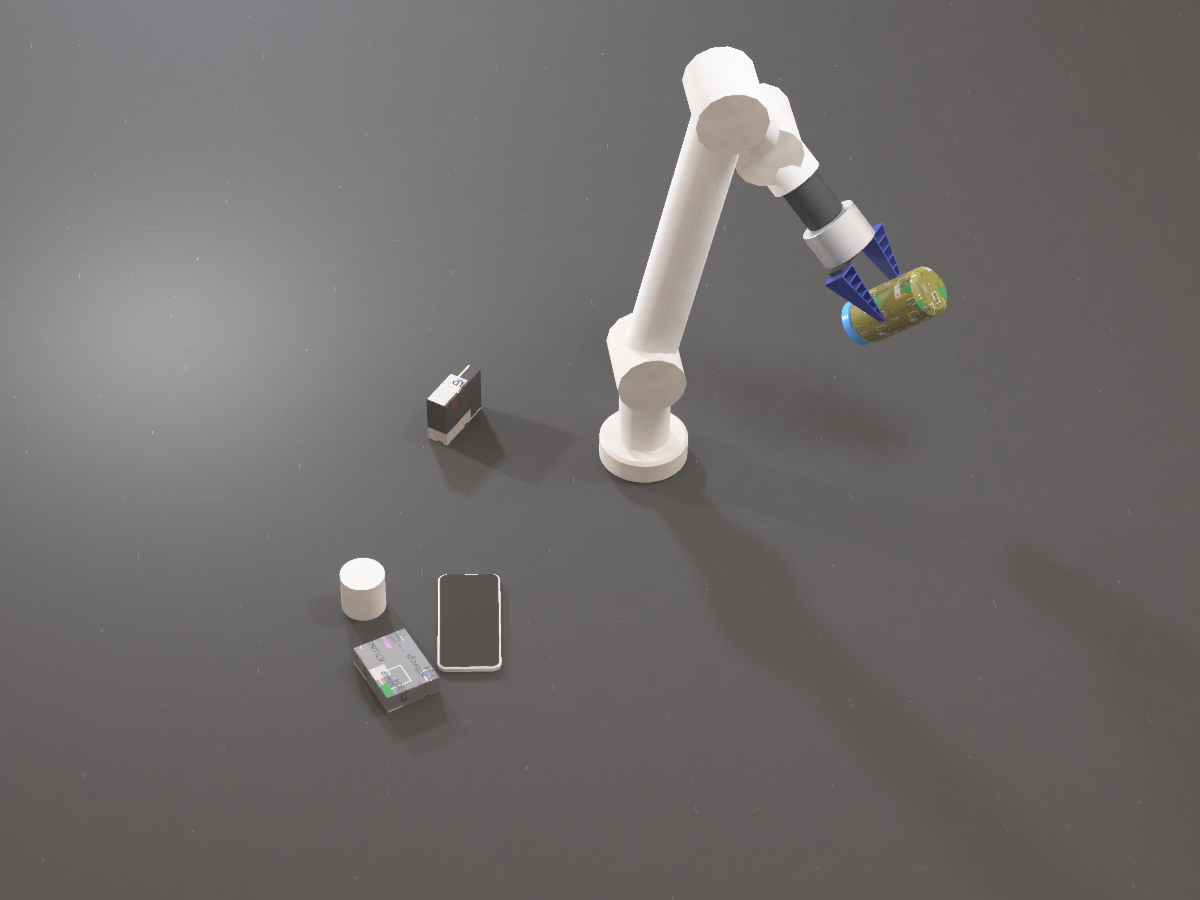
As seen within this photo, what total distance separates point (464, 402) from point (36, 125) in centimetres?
88.9

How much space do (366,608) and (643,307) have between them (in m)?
0.488

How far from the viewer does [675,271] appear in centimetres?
342.9

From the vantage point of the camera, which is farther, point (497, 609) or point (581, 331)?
point (581, 331)

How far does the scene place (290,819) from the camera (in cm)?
323.0

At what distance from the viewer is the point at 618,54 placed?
4296 millimetres

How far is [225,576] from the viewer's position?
137.88 inches

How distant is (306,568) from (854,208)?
793mm

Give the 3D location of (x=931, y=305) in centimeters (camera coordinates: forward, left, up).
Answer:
(350.3, -40.0, 17.4)

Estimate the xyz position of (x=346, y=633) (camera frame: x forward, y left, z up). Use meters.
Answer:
(3.437, 0.300, -0.217)

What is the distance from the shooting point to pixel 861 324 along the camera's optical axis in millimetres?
3560

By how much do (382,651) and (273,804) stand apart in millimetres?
239

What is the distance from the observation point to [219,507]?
3588 mm

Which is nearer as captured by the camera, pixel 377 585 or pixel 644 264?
pixel 377 585

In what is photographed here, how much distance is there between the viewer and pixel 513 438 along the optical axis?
368.7cm

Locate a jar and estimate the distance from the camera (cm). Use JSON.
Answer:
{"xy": [897, 306], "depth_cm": 351.5}

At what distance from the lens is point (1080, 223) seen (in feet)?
13.191

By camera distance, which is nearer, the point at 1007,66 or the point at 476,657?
the point at 476,657
